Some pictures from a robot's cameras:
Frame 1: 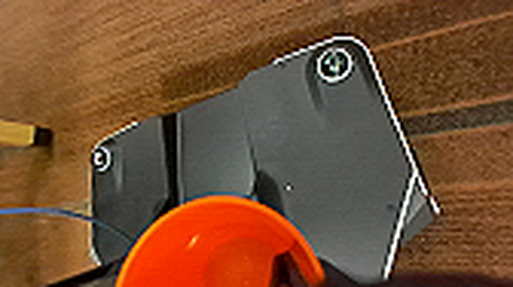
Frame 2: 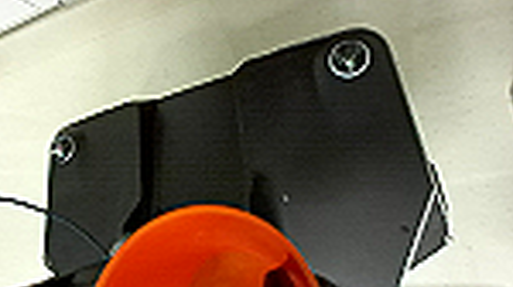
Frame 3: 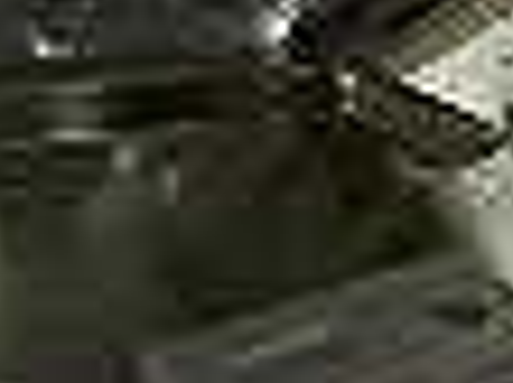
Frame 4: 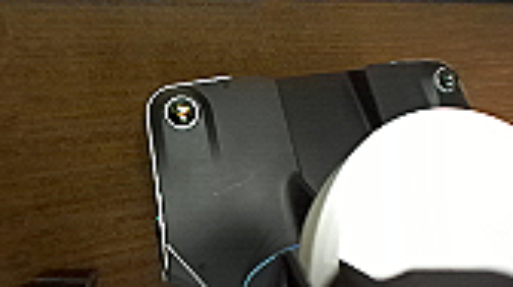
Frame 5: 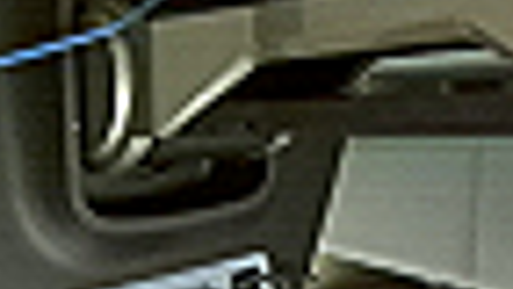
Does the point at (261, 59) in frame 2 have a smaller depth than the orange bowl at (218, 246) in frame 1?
No
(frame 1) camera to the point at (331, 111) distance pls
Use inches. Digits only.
16.9
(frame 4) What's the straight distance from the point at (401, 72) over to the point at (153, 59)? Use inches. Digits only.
20.1
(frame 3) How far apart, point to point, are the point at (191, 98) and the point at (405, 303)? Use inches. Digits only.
16.4
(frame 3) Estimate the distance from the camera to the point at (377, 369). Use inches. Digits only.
14.7
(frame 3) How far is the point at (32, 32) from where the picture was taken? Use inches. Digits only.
31.7
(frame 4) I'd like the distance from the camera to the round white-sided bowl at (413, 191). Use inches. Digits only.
5.7
